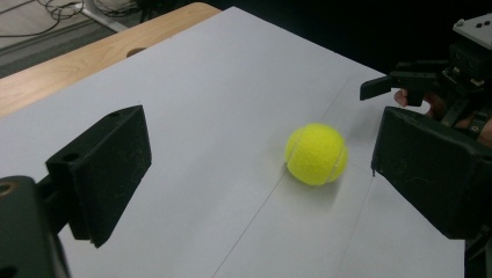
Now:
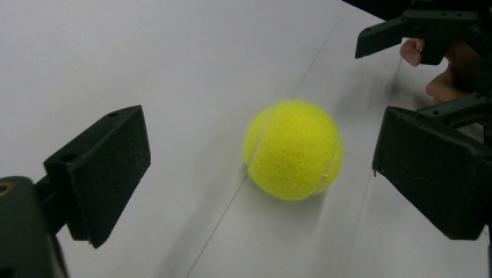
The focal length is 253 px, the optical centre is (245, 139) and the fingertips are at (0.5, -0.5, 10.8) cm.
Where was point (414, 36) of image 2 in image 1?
[400, 87]
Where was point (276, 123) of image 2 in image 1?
[306, 134]
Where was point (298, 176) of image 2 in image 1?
[319, 164]
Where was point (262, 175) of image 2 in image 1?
[297, 165]
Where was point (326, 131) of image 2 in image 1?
[336, 139]
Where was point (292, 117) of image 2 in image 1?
[316, 131]
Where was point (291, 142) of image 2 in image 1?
[315, 144]
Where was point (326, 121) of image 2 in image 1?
[337, 134]
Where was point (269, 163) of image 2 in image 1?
[301, 157]
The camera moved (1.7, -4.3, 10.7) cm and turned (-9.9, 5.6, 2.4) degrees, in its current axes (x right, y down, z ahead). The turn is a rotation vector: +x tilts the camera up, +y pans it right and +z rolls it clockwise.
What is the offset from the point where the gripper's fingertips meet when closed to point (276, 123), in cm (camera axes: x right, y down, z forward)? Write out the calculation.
In image 1: (306, 134)
Lens distortion: small
Corrected for the turn = (306, 134) rotated by (9.9, -5.6, -2.4) degrees = (280, 88)
Disparity in y = 88 − 123 = -35 px
Pixels from centre = 88 − 139 = -51 px
Depth = (focal length × move down − pixels from centre × move ahead) ÷ disparity = (253 × (-4.3) − (-51) × 10.7) ÷ (-35) = (-1087.9 − (-545.7)) ÷ (-35) = -542.2 ÷ (-35) = 15.5 cm
Right of the camera = (x − centre x) × depth ÷ focal length = (276 − 245) × 15.5 ÷ 253 = 1.9 cm
Down from the camera = (y − centre y) × depth ÷ focal length = (123 − 139) × 15.5 ÷ 253 = -1.0 cm
From the fingertips = (right, down, depth) − fingertips = (1.9, -1.0, 15.5) − (0.5, -0.5, 10.8) = (1.4, -0.5, 4.7) cm
Would closing now pinch that exact spot? no
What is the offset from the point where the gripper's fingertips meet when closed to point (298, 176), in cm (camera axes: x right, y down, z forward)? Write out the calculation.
In image 1: (319, 164)
Lens distortion: small
Corrected for the turn = (319, 164) rotated by (9.9, -5.6, -2.4) degrees = (293, 118)
Disparity in y = 118 − 176 = -58 px
Pixels from centre = 118 − 139 = -21 px
Depth = (focal length × move down − pixels from centre × move ahead) ÷ disparity = (253 × (-4.3) − (-21) × 10.7) ÷ (-58) = (-1087.9 − (-224.7)) ÷ (-58) = -863.2 ÷ (-58) = 14.9 cm
Right of the camera = (x − centre x) × depth ÷ focal length = (298 − 245) × 14.9 ÷ 253 = 3.1 cm
Down from the camera = (y − centre y) × depth ÷ focal length = (176 − 139) × 14.9 ÷ 253 = 2.2 cm
From the fingertips = (right, down, depth) − fingertips = (3.1, 2.2, 14.9) − (0.5, -0.5, 10.8) = (2.6, 2.7, 4.1) cm
Would closing now pinch that exact spot? no
